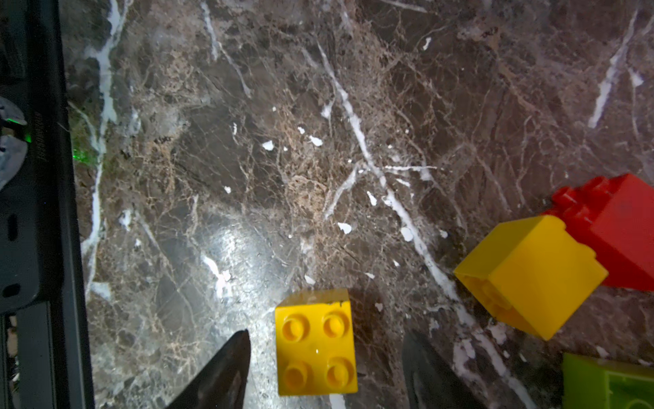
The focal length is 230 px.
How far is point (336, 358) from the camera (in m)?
0.090
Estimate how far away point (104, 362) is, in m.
0.133
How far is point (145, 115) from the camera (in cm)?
15.6
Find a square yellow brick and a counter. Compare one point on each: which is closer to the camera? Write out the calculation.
Square yellow brick: at (315, 342), depth ~ 9.2 cm
Counter: at (282, 141), depth ~ 14.7 cm
Depths: 9.2 < 14.7
Closer to the camera: square yellow brick
